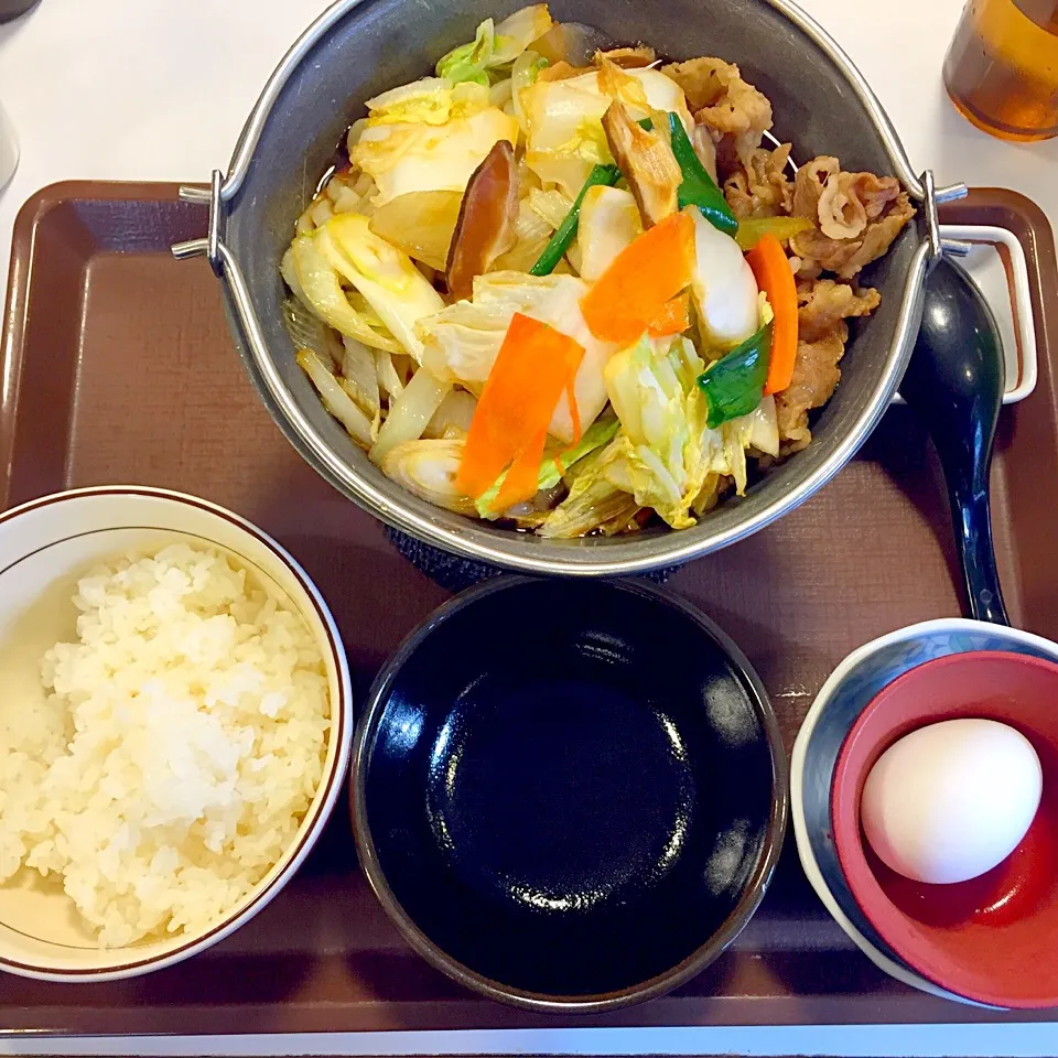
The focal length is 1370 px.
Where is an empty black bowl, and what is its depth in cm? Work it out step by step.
Pixel: (568, 792)
Edges: (416, 630), (720, 951)
Size in pixels = √((720 − 416)² + (951 − 630)²) = 442 px
Real size ≈ 13.8 cm
Depth = focal length × real size / size in pixels = 1370 × 13.8 / 442 = 42.8 cm
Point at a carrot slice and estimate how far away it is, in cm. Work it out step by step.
Pixel: (516, 409)
Edges: (476, 497), (547, 325)
Size in pixels = √((547 − 476)² + (497 − 325)²) = 186 px
Real size ≈ 5.2 cm
Depth = focal length × real size / size in pixels = 1370 × 5.2 / 186 = 38.3 cm
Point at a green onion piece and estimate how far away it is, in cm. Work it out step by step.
Pixel: (699, 182)
Edges: (669, 114), (726, 234)
Size in pixels = √((726 − 669)² + (234 − 114)²) = 133 px
Real size ≈ 3.9 cm
Depth = focal length × real size / size in pixels = 1370 × 3.9 / 133 = 40.2 cm
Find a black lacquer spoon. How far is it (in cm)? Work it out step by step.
Pixel: (963, 418)
Edges: (943, 259), (983, 619)
Size in pixels = √((983 − 943)² + (619 − 259)²) = 362 px
Real size ≈ 11.9 cm
Depth = focal length × real size / size in pixels = 1370 × 11.9 / 362 = 45.0 cm
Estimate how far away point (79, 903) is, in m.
0.396
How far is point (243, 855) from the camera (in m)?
0.404
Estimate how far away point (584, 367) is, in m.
0.385
